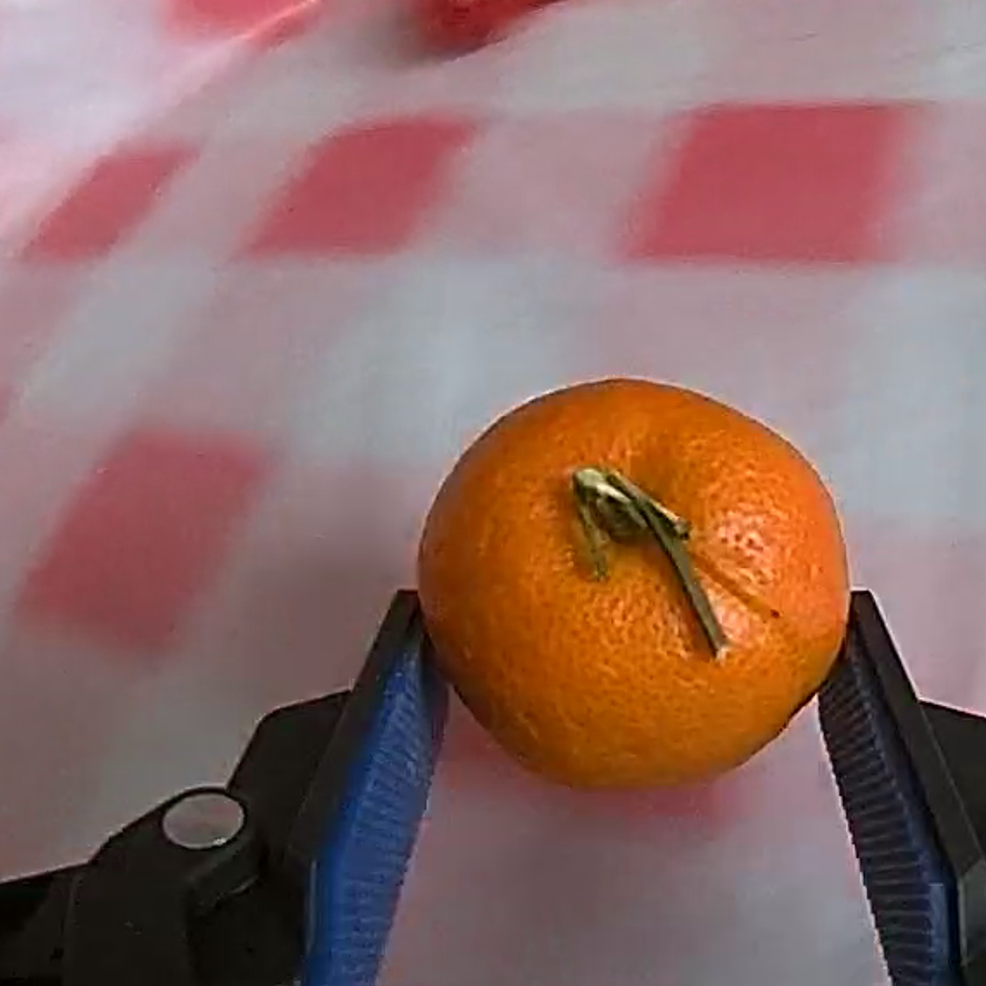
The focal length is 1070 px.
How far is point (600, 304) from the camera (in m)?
0.21
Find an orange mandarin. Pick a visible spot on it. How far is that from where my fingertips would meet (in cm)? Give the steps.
Where the fingertips would meet: pixel (637, 657), depth ≈ 12.9 cm
Orange mandarin: pixel (636, 581), depth ≈ 10.7 cm
Forward = object depth − fingertip depth = 10.7 − 12.9 = -2.2 cm
Right of the fingertips ≈ 0.0 cm
Down from the fingertips ≈ -1.5 cm
Straight-line distance = √(forward² + right² + down²) = √((-2.2)² + 0.0² + (-1.5)²) = 2.7 cm
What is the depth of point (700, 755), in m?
0.11
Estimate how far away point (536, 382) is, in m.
0.20
